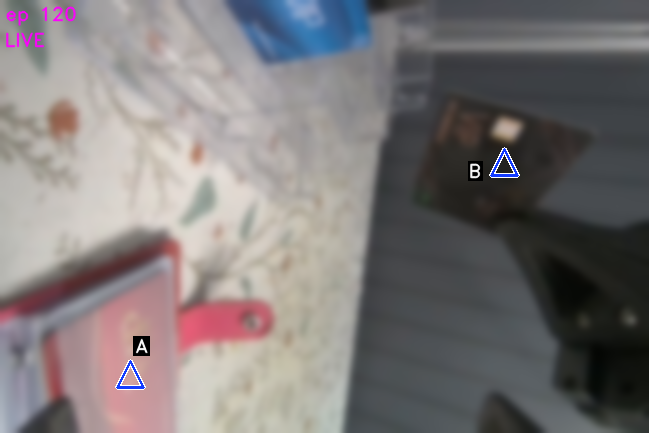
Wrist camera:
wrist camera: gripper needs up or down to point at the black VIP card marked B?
Up
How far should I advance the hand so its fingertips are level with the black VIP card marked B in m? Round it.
0.10m
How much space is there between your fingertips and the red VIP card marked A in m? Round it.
0.08m
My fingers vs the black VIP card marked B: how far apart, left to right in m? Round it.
0.10m right
